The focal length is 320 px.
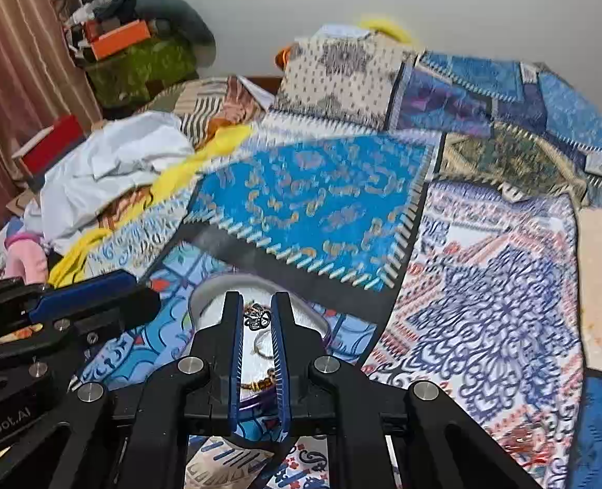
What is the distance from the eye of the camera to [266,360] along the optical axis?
0.636ft

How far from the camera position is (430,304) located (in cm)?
22.2

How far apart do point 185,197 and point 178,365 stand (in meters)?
0.283

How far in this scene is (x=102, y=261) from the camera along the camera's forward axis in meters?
0.332

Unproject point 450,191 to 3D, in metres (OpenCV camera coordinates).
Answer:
(0.152, -0.050, 0.297)

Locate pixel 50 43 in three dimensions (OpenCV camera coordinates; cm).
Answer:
(-127.2, -105.4, 104.6)

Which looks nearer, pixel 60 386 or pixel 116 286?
pixel 60 386

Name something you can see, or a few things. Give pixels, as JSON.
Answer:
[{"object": "dark filigree pendant", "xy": [257, 318]}]

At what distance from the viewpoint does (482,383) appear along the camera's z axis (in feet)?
0.495

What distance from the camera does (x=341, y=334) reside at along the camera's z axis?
22.7 cm

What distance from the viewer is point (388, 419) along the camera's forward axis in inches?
2.75

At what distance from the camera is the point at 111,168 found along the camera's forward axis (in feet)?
2.086

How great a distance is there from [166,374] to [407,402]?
6.1cm

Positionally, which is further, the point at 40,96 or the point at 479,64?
the point at 40,96

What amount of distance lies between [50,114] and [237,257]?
1.715m

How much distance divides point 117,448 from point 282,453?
10.6 cm

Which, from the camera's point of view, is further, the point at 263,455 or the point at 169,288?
the point at 169,288

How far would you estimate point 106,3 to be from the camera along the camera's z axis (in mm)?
1007
